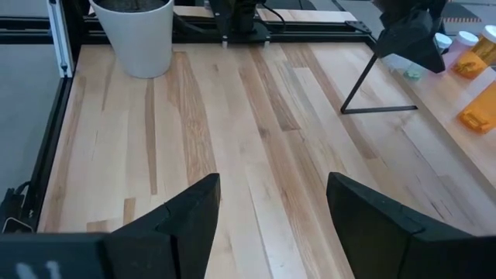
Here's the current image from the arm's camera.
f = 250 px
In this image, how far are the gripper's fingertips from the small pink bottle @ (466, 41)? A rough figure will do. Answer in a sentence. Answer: It measures 40 cm.
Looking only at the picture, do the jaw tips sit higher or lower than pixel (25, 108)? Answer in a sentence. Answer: In the picture, the jaw tips appear lower than pixel (25, 108).
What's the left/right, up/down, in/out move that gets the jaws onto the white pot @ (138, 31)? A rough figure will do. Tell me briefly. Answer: 20 cm left, 8 cm up and 35 cm forward, gripper frame.
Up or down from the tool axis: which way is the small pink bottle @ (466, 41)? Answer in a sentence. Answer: In the gripper frame, the vertical direction toward the small pink bottle @ (466, 41) is up.
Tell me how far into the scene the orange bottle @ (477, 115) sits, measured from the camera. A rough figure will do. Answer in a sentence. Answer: I'd say 31 cm.
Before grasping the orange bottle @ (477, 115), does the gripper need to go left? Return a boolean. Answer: False
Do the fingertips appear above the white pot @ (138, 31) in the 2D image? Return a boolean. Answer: False.
